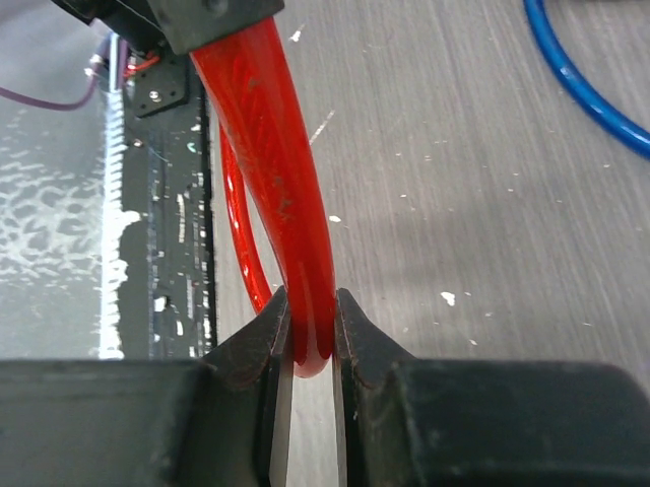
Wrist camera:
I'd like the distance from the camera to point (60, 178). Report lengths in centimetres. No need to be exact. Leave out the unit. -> 46
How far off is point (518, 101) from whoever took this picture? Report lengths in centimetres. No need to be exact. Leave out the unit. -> 28
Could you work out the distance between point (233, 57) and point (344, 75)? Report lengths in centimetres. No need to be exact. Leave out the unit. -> 30
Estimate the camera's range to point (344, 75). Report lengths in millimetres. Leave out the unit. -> 346
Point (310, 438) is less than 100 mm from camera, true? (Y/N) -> N.
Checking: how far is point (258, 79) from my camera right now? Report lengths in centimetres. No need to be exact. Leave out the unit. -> 7
